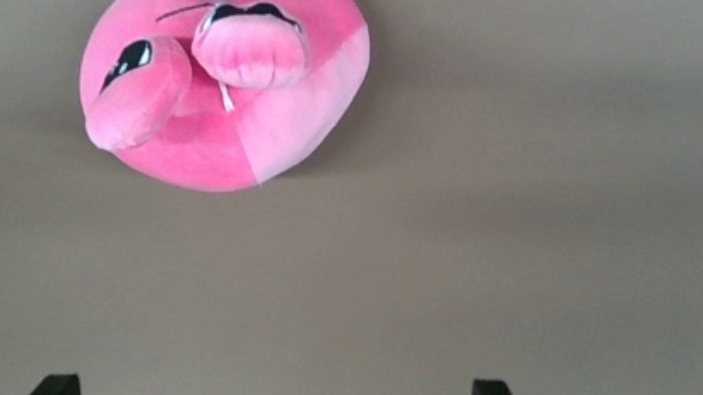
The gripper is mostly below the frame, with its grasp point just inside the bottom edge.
Prompt: Compute the distance between the fingertips and the hot-pink toy near 226,64.
A. 0.339 metres
B. 0.173 metres
Response: B.

